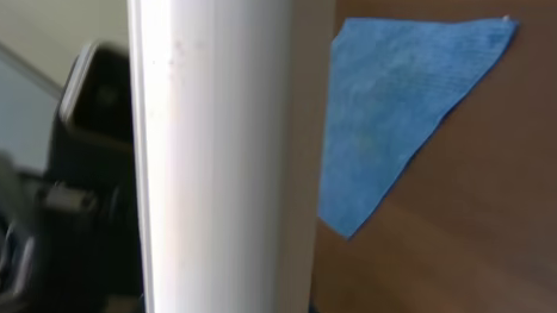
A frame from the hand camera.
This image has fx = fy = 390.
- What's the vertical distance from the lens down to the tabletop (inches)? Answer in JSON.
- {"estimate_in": 14.2}
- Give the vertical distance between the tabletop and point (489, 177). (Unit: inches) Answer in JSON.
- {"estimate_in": 0.0}
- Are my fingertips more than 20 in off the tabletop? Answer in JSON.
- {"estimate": false}
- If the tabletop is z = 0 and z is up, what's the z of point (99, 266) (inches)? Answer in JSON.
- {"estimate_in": 11.4}
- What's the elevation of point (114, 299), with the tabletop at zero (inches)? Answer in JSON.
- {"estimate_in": 10.9}
